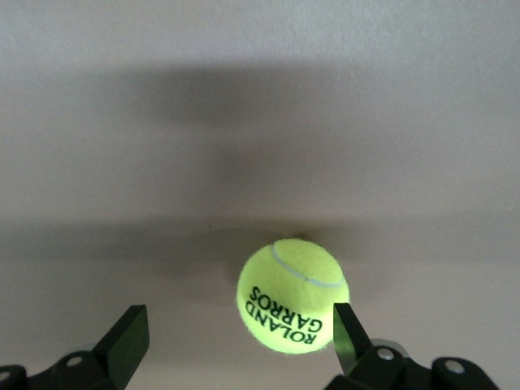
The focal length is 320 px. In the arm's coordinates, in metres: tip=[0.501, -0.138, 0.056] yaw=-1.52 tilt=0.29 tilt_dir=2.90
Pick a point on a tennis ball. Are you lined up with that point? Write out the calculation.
Tennis ball: pixel (291, 282)
Going straight down, the gripper lands at: (245, 287)
Gap right in the image ≈ 0.026 m
Gap up in the image ≈ 0.008 m
Image right, in the arm's axes = (cos(yaw), sin(yaw)) = (cos(-1.52), sin(-1.52)) = (0.051, -0.999)
Image up, in the arm's axes = (-sin(yaw), cos(yaw)) = (0.999, 0.051)
Move = gap right × image right + gap up × image up = 0.026 × (0.051, -0.999) + 0.008 × (0.999, 0.051) = (0.009, -0.026) m
Target = tip + move = (0.501, -0.138) + (0.009, -0.026) = (0.510, -0.164) m
Length of the move = √(0.009² + (-0.026)²) = 0.028 m
Lined up (within 0.02 m)? 0.028 ≥ 0.02, so no
